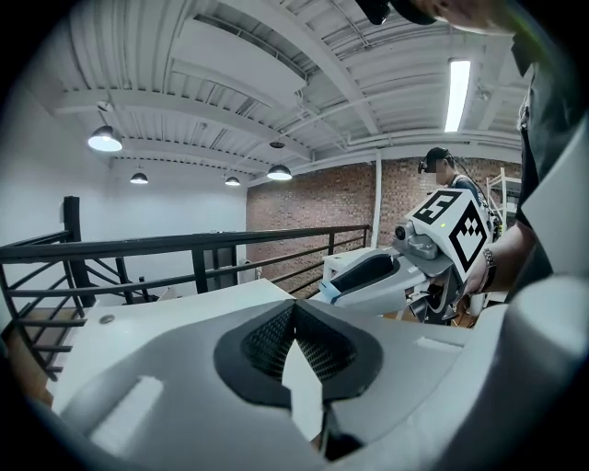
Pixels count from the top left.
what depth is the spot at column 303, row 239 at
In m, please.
4.37
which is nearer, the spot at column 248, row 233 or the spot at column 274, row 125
spot at column 248, row 233
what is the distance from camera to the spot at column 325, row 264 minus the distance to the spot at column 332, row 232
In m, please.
-0.52
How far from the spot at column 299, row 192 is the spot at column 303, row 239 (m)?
1.51
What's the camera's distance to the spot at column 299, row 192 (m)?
4.36
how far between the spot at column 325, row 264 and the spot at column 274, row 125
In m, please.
3.12
